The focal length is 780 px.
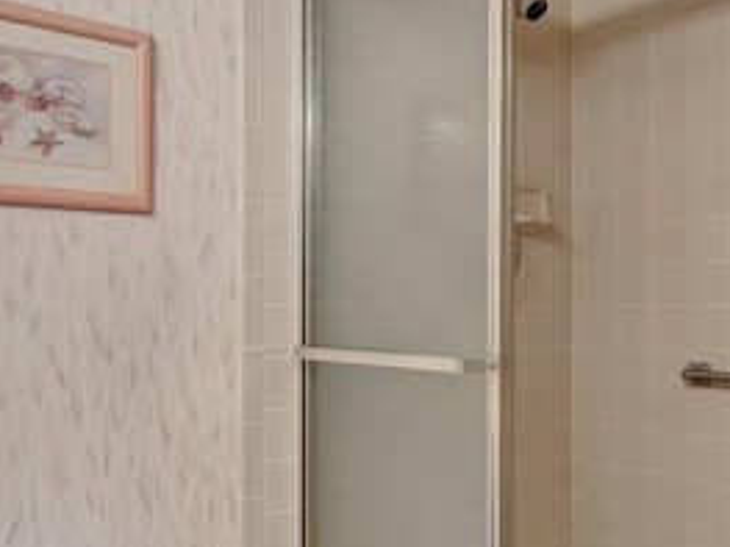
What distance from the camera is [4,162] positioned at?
1.64 m

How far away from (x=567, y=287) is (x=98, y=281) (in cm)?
148

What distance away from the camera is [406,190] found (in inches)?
65.0

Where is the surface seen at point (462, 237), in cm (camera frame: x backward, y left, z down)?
(-150, -19, -7)

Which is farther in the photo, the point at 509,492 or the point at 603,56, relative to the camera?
the point at 603,56

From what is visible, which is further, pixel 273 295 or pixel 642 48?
pixel 642 48

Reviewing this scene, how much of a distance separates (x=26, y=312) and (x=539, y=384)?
149 centimetres

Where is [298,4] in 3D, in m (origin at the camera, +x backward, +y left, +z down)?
(-2.00, 0.15, -0.66)

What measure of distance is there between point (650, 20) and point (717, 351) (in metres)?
1.03

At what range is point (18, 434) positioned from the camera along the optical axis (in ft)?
5.32

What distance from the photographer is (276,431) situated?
1.93 meters

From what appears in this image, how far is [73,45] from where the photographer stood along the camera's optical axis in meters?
1.71

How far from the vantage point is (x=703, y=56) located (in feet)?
7.20

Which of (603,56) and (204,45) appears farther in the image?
(603,56)

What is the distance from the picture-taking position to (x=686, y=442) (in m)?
2.17

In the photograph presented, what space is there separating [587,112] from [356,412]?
136cm

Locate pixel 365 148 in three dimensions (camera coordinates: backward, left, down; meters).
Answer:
(-1.79, -0.01, -0.28)

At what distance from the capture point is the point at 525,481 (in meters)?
2.39

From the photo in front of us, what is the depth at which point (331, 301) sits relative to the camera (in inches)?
73.9

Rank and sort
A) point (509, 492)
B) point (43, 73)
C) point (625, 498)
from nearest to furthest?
point (509, 492), point (43, 73), point (625, 498)

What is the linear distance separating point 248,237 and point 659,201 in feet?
4.03

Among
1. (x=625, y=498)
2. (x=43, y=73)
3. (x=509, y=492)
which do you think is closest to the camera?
(x=509, y=492)

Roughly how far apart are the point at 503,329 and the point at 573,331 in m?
1.21
